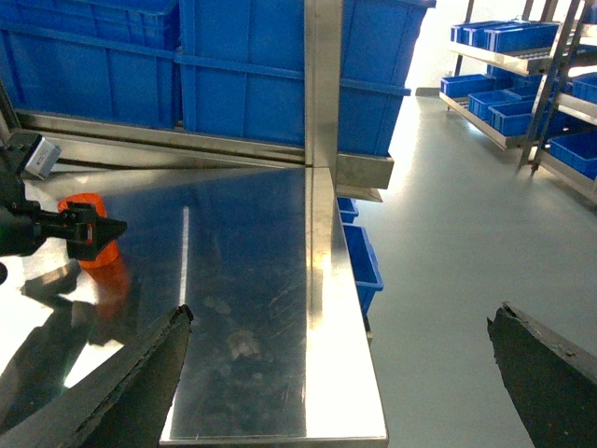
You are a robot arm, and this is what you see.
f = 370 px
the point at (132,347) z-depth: 8.2 cm.
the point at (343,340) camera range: 37.0 cm.
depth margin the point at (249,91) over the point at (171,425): 46.8 cm.
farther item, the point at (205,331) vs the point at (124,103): The point at (124,103).
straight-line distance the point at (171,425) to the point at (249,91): 64.2 cm.
